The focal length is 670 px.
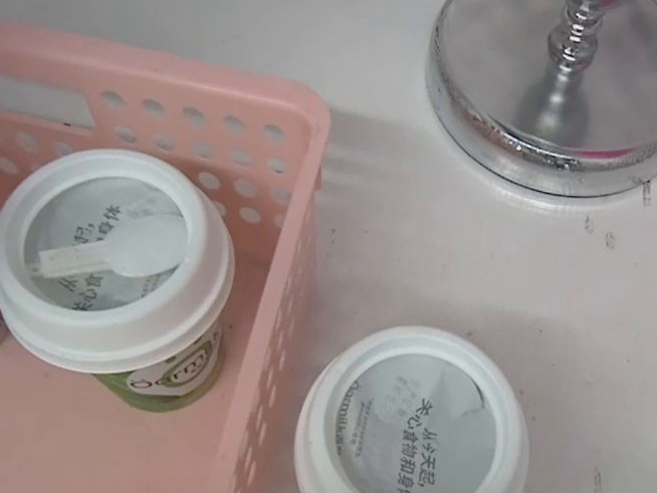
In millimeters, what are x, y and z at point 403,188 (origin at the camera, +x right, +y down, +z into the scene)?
(41, -25, 344)

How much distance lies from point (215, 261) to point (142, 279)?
0.92 inches

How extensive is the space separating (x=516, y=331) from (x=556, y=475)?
0.07 metres

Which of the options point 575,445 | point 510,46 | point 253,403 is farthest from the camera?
point 510,46

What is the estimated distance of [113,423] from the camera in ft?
0.89

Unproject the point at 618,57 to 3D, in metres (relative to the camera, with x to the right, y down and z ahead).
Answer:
(0.161, -0.094, 0.371)

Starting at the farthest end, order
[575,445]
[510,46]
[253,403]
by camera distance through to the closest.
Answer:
[510,46] > [575,445] > [253,403]

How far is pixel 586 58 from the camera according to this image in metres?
0.36

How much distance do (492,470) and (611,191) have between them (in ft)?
0.68

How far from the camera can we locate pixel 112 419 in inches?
10.67

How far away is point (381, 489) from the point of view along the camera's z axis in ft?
0.61

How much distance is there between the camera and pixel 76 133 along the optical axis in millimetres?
274

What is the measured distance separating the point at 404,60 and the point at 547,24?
3.17 inches

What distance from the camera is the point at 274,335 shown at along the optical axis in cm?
22.5

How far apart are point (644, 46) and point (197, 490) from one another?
322 mm

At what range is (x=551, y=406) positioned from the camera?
0.28 metres

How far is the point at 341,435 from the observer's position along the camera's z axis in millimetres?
194

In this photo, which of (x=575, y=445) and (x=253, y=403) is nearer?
(x=253, y=403)

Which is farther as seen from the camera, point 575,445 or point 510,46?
point 510,46

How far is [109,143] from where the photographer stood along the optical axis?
27.6 cm

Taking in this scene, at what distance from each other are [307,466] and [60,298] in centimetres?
9.3

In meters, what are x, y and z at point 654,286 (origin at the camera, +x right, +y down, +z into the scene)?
(0.162, 0.019, 0.314)
